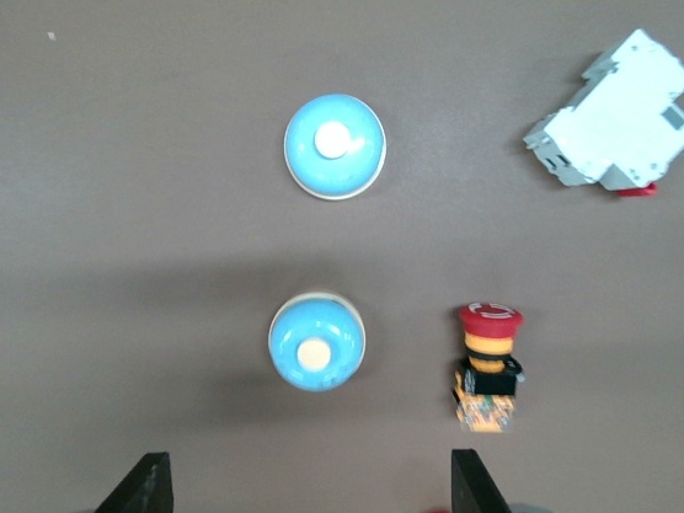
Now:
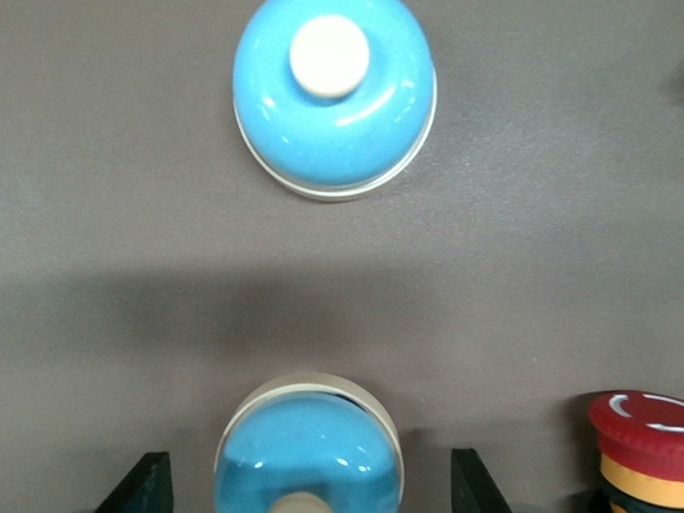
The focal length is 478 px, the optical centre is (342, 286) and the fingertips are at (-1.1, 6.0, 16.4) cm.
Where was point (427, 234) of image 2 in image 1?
[381, 219]
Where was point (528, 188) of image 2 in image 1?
[434, 196]
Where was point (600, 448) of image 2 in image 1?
[462, 327]
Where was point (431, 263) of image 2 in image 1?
[383, 234]
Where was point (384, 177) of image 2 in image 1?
[359, 190]
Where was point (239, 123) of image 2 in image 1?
[286, 162]
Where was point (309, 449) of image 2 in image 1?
[319, 322]
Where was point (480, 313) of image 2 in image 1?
[408, 261]
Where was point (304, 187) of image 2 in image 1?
[318, 194]
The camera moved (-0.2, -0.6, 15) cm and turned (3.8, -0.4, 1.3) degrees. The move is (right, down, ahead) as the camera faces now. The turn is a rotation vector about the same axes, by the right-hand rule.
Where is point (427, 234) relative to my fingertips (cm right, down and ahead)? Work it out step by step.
In image 1: (381, 219)
Lens distortion: small
Without the rotation = (381, 219) rotated by (-3.8, 0.4, -1.3) degrees = (383, 250)
Shift in x = 383 - 427 = -44 px
Pixels from centre = 383 - 342 = 41 px
Depth = (focal length * move right - pixels from centre * move ahead) / shift = (478 * (-0.2) - 41 * 15) / (-44) = (-95.6 - 615) / (-44) = -710.6 / (-44) = 16.2 cm
Right of the camera = (x - centre x) * depth / focal length = (427 - 342) * 16.2 / 478 = 2.9 cm
Down from the camera = (y - centre y) * depth / focal length = (234 - 286) * 16.2 / 478 = -1.8 cm
From the fingertips = (right, down, depth) - fingertips = (2.9, -1.8, 16.2) - (-1.1, 6.0, 16.4) = (4.0, -7.8, -0.2) cm
Between the fingers? no
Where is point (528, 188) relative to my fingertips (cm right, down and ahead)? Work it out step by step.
In image 1: (434, 196)
Lens distortion: small
Without the rotation = (434, 196) rotated by (-3.8, 0.4, -1.3) degrees = (435, 226)
Shift in x = 435 - 528 = -93 px
Pixels from centre = 435 - 342 = 93 px
Depth = (focal length * move right - pixels from centre * move ahead) / shift = (478 * (-0.2) - 93 * 15) / (-93) = (-95.6 - 1395) / (-93) = -1490.6 / (-93) = 16.0 cm
Right of the camera = (x - centre x) * depth / focal length = (528 - 342) * 16.0 / 478 = 6.2 cm
Down from the camera = (y - centre y) * depth / focal length = (188 - 286) * 16.0 / 478 = -3.3 cm
From the fingertips = (right, down, depth) - fingertips = (6.2, -3.3, 16.0) - (-1.1, 6.0, 16.4) = (7.3, -9.3, -0.4) cm
Between the fingers? no
